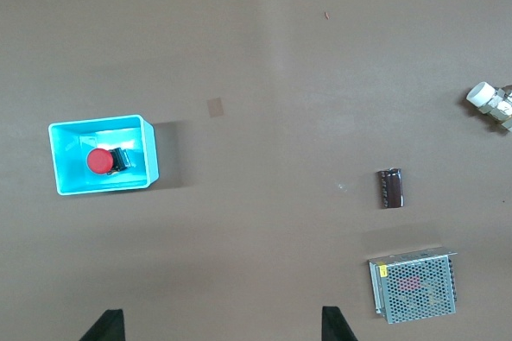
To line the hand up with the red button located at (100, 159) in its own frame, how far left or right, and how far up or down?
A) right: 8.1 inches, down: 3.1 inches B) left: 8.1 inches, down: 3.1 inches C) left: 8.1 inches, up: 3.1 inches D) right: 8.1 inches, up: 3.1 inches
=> C) left: 8.1 inches, up: 3.1 inches
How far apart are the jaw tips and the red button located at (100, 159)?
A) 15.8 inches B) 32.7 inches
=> A) 15.8 inches
